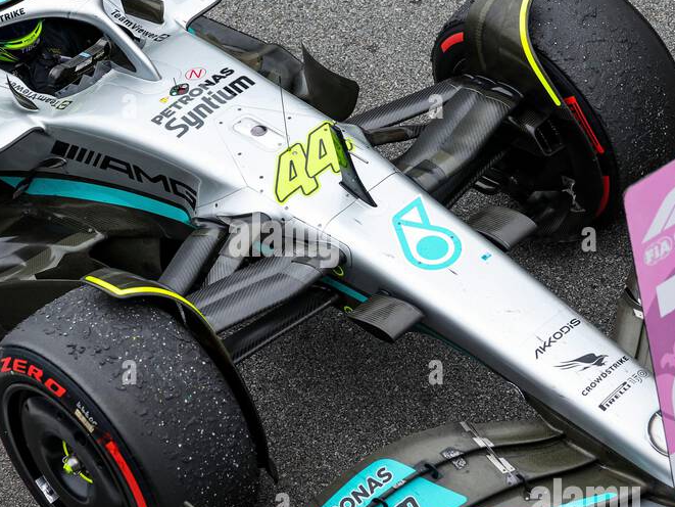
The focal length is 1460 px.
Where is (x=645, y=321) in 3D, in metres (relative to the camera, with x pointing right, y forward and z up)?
(0.69, 3.31, -0.15)

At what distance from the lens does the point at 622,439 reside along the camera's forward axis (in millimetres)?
3950

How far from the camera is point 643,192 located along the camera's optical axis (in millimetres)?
3189

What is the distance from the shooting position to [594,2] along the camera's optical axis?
4.98m

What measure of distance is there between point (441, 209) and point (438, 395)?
0.70 metres

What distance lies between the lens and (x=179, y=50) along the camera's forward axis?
4.91m

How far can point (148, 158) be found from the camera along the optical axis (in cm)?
465

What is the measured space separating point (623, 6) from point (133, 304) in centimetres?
206

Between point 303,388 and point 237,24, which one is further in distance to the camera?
point 237,24

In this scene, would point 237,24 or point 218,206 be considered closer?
point 218,206

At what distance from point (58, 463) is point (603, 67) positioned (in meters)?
2.18

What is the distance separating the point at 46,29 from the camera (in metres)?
4.93

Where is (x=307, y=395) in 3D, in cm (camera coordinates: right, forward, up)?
(-10, 490, -47)

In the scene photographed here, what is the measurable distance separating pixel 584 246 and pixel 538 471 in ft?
4.91

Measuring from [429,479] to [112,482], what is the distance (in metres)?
0.88

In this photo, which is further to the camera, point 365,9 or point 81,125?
point 365,9

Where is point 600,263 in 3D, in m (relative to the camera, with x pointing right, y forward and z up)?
(0.95, 5.29, -0.04)

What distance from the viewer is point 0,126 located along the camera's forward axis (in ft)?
15.7

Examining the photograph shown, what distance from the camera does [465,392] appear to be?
15.9 feet

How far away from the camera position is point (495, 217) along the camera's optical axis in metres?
4.56

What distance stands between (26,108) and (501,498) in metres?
2.04
